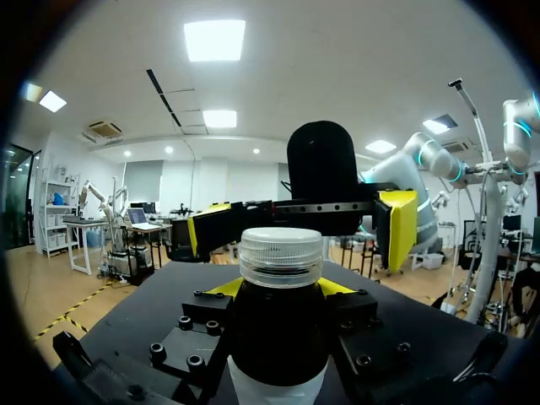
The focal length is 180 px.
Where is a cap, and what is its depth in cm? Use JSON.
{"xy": [280, 254], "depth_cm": 7.7}
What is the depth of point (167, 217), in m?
3.953
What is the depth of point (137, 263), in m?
1.781
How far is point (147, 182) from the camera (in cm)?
404.4
